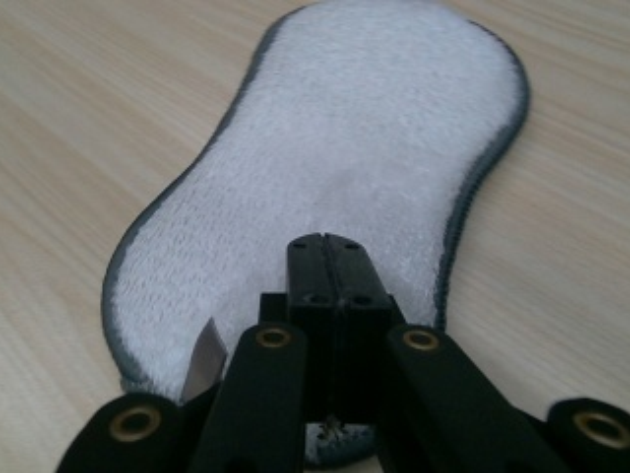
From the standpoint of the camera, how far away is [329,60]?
0.567 feet

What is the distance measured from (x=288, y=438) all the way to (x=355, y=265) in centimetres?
4.5

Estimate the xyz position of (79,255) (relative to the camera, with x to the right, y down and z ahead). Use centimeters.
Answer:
(-7.9, 0.6, 13.8)

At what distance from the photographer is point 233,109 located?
0.162 meters

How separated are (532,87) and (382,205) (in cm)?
8.4

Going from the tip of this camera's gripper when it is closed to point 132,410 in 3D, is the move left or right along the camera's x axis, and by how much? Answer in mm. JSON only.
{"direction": "left", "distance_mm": 24}

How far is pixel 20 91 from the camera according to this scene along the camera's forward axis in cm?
17.1

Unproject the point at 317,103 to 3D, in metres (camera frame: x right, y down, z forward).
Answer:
(0.001, -0.050, 0.162)

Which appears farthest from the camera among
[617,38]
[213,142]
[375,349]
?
[617,38]

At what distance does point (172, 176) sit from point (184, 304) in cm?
5.6

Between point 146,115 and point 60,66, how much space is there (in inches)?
2.11

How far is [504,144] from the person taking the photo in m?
0.155

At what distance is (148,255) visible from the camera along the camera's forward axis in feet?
0.439

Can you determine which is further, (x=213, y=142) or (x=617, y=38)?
(x=617, y=38)

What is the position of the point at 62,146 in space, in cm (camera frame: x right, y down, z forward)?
(-9.8, -3.5, 15.7)

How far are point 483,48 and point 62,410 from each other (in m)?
0.194

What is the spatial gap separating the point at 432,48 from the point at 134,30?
0.423ft

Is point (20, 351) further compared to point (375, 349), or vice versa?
point (20, 351)

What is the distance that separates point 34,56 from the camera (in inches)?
7.06

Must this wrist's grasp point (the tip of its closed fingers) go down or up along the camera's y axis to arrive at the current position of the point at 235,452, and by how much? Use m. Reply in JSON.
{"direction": "down", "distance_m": 0.018}

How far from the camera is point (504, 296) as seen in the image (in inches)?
5.21

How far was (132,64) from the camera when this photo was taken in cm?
17.6

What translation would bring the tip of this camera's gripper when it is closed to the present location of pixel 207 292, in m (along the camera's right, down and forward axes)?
(-0.028, 0.009, 0.000)

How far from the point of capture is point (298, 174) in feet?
0.476

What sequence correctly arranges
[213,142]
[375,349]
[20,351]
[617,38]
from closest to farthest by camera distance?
[375,349] → [20,351] → [213,142] → [617,38]

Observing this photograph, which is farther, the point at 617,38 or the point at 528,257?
the point at 617,38

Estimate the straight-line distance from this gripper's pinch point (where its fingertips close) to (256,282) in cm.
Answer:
1.6
